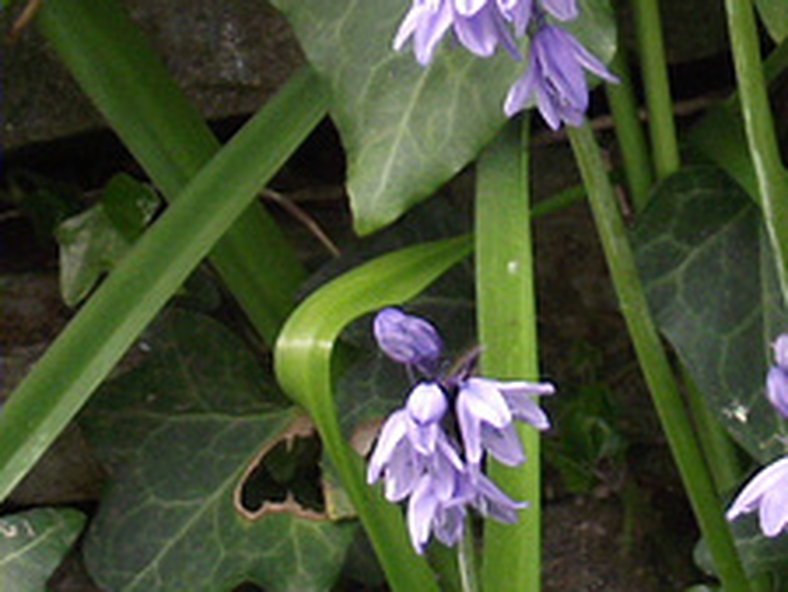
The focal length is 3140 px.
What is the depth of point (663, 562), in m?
0.796
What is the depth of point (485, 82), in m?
0.665
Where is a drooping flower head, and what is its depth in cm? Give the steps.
Pixel: (446, 436)
Edges: (422, 317), (457, 541)
Size in the image = √((457 - 422)² + (541 - 317)²) = 227 px
True size ≈ 4.3 cm
Distance = focal length × true size / size in the image = 3140 × 4.3 / 227 = 59.5 cm
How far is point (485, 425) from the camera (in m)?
0.599
